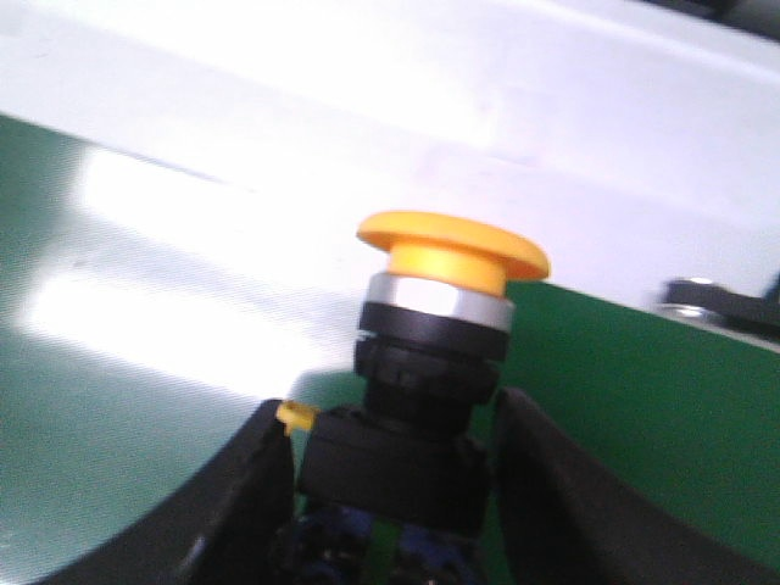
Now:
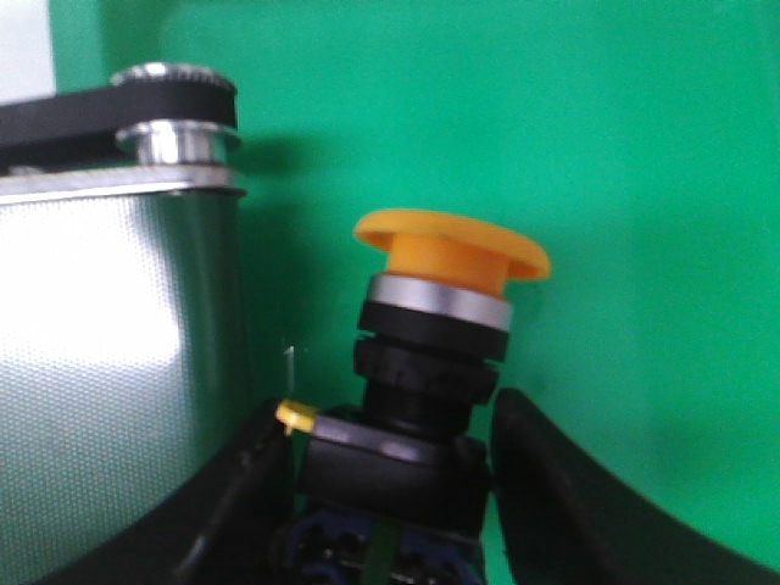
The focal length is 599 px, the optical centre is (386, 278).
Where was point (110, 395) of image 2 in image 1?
out of view
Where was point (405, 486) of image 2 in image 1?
moved
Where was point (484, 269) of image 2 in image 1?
moved
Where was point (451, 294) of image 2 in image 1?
moved
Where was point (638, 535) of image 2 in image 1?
on the gripper
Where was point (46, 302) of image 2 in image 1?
out of view
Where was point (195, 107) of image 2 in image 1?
out of view
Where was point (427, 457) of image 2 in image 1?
moved
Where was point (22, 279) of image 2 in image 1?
out of view
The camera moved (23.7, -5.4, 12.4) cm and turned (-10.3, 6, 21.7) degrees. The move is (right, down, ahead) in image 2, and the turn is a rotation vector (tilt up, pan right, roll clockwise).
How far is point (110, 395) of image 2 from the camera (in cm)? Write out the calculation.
In image 1: out of view, so can't triangulate
Depth ~ 12.6 cm
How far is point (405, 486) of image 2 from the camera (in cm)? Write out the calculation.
In image 1: it moved, so can't triangulate
Depth ~ 9.8 cm
